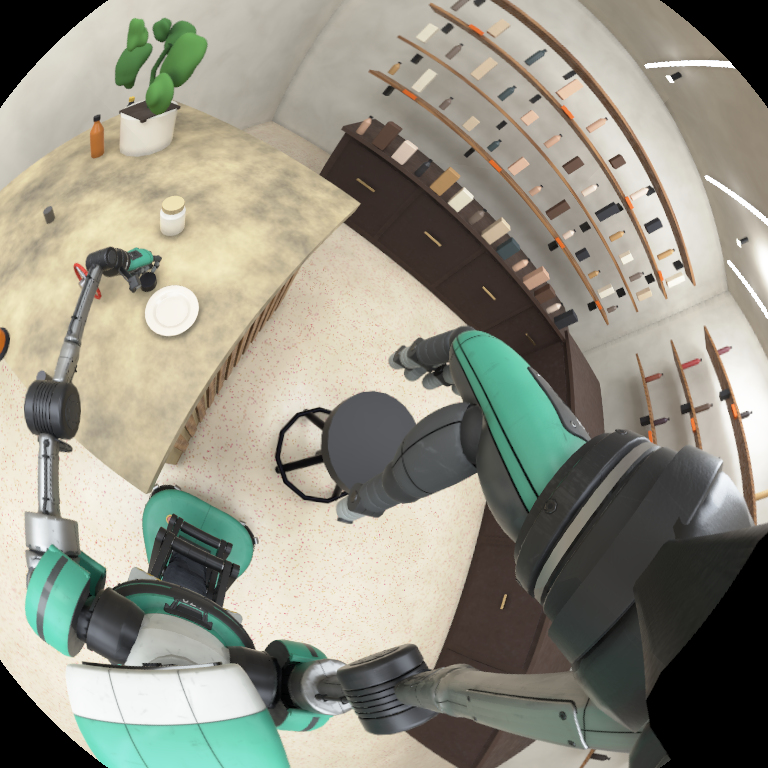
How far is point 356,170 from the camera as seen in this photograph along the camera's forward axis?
6.062ft

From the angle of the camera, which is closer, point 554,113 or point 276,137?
point 554,113

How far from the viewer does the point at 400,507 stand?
1839 mm

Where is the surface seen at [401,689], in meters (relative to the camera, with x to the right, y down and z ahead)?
(0.015, 0.263, 0.143)

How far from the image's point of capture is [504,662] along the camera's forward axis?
1.174 m

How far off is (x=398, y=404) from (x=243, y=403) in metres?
0.889

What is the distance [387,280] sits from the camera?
7.927 feet

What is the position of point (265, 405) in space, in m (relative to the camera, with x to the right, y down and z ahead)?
(-0.681, 0.124, 1.541)

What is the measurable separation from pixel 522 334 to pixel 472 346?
299.6cm

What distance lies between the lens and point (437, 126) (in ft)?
6.681

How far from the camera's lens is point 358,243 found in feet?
7.739

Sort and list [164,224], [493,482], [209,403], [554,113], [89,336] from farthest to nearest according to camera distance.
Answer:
[554,113] → [209,403] → [164,224] → [89,336] → [493,482]

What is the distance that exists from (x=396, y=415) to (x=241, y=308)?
742 millimetres

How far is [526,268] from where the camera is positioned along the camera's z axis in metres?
2.423

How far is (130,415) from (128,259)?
36.9 centimetres

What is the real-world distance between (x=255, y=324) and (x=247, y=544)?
3.362 ft

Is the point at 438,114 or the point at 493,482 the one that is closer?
the point at 493,482

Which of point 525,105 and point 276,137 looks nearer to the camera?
point 525,105

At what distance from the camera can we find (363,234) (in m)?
2.391

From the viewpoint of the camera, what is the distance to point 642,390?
2582 millimetres

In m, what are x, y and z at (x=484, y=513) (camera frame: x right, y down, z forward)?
(0.898, 1.157, 2.261)

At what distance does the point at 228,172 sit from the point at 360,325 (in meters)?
1.430

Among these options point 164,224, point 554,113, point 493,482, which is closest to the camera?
point 493,482
